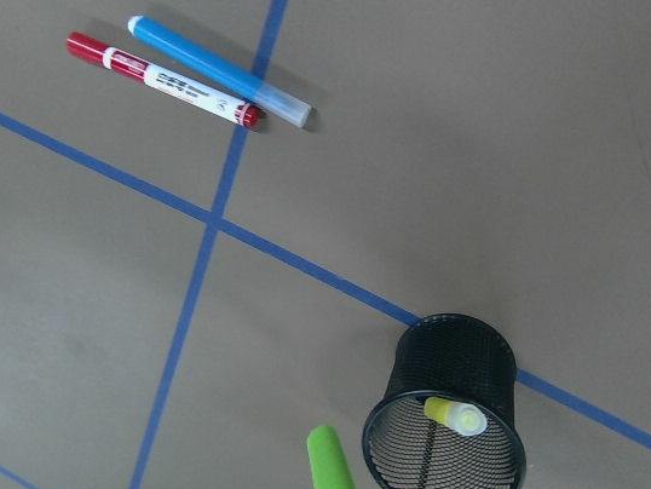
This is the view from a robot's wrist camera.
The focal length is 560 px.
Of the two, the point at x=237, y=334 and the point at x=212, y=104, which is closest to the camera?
The point at x=212, y=104 is closest.
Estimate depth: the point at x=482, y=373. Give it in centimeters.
Maybe 33.0 centimetres.
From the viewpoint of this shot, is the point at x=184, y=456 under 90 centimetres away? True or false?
True
